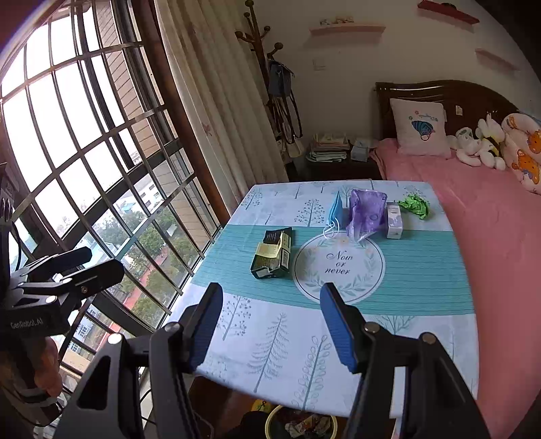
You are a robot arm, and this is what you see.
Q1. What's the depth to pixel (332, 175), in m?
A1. 1.193 m

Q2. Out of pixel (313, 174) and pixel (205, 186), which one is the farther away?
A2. pixel (313, 174)

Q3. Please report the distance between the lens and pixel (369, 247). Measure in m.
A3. 0.431 m

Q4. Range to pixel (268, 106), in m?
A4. 1.082 m

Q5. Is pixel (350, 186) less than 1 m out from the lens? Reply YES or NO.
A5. YES

